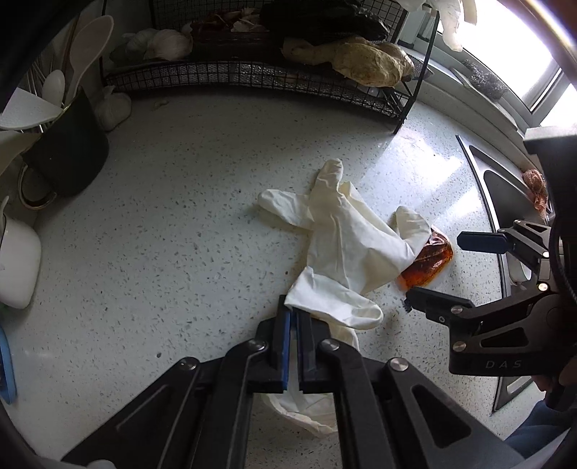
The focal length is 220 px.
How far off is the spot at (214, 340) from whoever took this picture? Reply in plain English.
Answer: Its depth is about 0.123 metres.
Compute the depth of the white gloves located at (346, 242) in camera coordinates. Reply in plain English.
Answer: 0.133 metres or so.
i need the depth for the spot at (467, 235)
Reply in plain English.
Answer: I'd estimate 0.152 metres.
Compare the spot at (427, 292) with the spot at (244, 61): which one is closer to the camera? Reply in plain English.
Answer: The spot at (427, 292) is in front.
